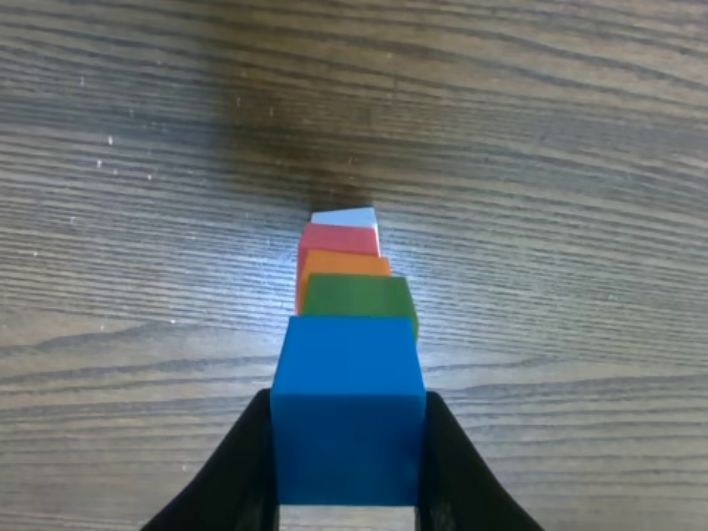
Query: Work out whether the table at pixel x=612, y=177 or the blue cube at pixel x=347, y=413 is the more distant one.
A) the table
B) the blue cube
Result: A)
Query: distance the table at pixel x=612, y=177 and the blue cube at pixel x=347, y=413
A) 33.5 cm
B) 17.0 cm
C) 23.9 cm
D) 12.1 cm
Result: B)
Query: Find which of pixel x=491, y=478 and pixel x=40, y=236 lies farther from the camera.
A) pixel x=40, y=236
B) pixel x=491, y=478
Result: A)
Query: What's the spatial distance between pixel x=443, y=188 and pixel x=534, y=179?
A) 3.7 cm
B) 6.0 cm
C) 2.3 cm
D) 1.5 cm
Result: A)
